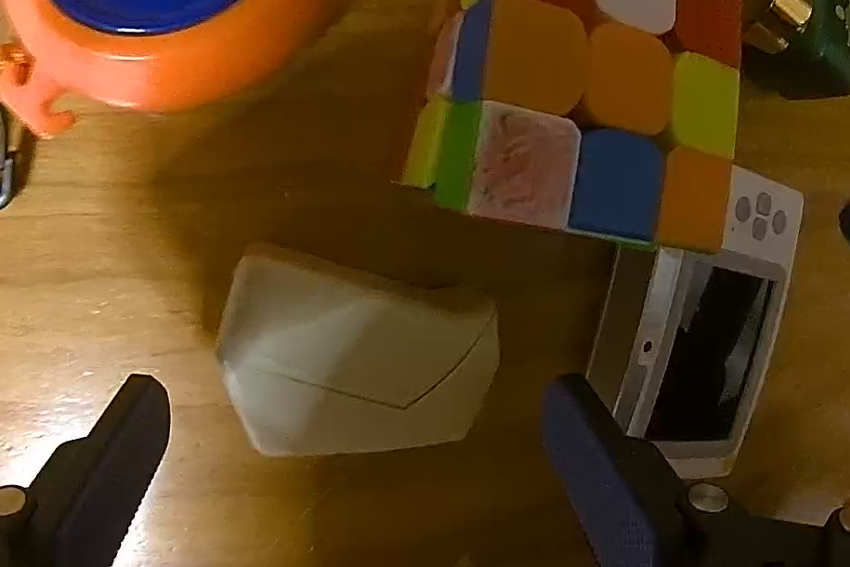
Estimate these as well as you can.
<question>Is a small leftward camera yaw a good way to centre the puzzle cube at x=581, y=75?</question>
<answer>No.</answer>
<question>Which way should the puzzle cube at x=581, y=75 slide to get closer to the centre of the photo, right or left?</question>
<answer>Left.</answer>
